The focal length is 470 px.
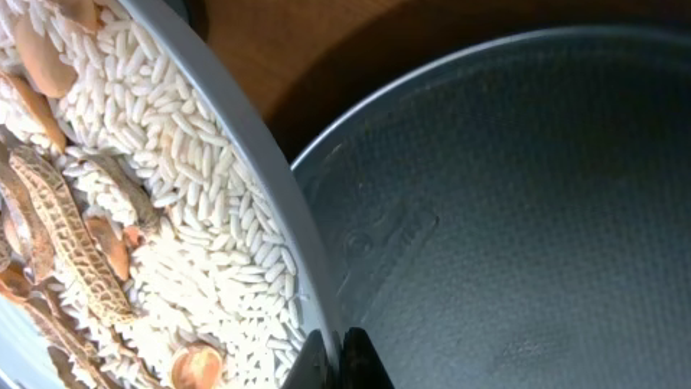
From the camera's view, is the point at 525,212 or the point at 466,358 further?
the point at 466,358

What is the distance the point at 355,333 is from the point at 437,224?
166 millimetres

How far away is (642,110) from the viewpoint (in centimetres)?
21.8

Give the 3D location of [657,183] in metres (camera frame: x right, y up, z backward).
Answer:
(0.155, 0.005, -0.231)

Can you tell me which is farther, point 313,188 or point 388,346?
point 388,346

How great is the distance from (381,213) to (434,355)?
0.095m

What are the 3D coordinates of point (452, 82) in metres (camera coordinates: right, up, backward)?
(0.050, 0.052, -0.217)

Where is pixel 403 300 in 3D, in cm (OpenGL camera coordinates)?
(3.3, -6.0, -26.6)

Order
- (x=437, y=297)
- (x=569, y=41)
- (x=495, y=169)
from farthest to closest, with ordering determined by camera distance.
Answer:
(x=437, y=297) > (x=495, y=169) > (x=569, y=41)

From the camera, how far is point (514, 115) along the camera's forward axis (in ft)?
0.735

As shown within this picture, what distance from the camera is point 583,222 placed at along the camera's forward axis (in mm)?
242

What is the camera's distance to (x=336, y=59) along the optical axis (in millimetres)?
224

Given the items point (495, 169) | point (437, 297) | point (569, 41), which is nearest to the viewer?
point (569, 41)

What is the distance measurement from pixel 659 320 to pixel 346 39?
230mm

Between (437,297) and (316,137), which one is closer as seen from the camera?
(316,137)

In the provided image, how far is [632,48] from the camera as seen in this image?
20.3cm

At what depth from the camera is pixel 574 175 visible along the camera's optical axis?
23.3 centimetres

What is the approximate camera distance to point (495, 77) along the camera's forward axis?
0.216 m

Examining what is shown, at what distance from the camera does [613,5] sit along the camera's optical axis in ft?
0.679

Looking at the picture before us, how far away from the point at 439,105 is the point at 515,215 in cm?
7.2

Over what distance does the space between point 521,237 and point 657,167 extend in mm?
72

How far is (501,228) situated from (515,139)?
0.159ft

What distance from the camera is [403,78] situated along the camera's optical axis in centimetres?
21.2
